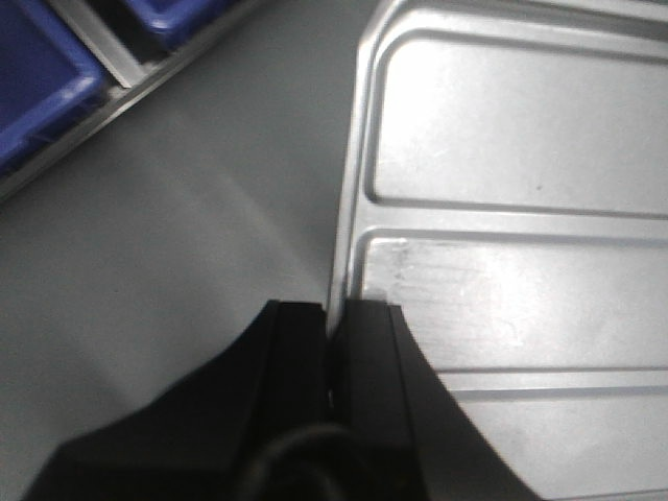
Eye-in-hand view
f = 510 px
Prompt: How far away does the point at (456, 469) sit from the point where this was shot, in m?
Response: 0.062 metres

Prompt: From the camera's point of view, which is nearer: the point at (416, 324) or the point at (424, 386)?
Response: The point at (424, 386)

Prompt: Depth estimate for the tray near (522, 209), please. I need it in m.
Response: 0.138 metres

Prompt: Checking: how far is the point at (431, 151) from my camera right now, in m?
Response: 0.132 metres

Prompt: I want to know how far the point at (431, 151) is from the tray near (522, 209). I need it in m.
Response: 0.030 metres

Prompt: Give an estimate of the distance between the point at (617, 281) and the point at (335, 285). I need it in m.
Response: 0.086 metres

Prompt: The point at (335, 285) is how far from the camera, in m?
Response: 0.122 metres

